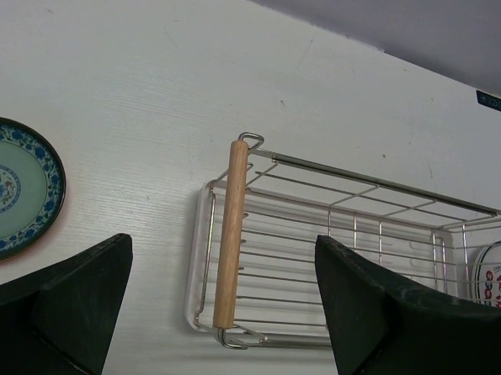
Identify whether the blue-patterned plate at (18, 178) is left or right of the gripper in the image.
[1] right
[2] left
[2]

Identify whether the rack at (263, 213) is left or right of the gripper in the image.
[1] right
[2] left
[1]

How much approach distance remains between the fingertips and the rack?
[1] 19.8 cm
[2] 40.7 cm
[1]

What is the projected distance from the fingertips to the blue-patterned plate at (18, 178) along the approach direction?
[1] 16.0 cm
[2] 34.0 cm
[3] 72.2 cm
[1]

